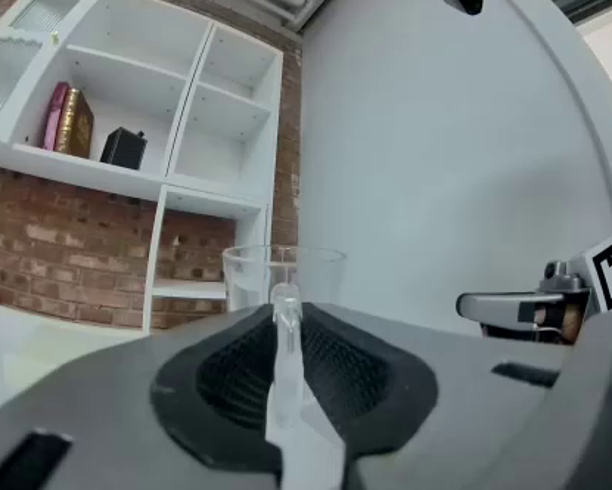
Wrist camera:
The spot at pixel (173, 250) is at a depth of 73.7 cm.
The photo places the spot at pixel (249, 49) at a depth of 64.2 cm.
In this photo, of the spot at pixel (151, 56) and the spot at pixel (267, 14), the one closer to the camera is the spot at pixel (151, 56).
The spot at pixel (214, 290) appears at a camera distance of 58.3 cm.
